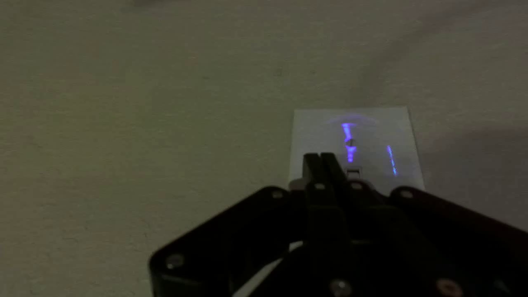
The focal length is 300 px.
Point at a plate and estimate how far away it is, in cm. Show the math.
Pixel: (379, 132)
Edge pixels: (290, 153), (416, 149)
Span in the image = √((416 - 290)² + (153 - 149)²) = 126 px
Actual span ≈ 8.3 cm
Depth = focal length · actual span / span in the image = 300 · 8.3 / 126 = 19.8 cm
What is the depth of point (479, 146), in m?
0.19
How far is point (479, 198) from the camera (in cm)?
17.6
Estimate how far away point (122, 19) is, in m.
0.35
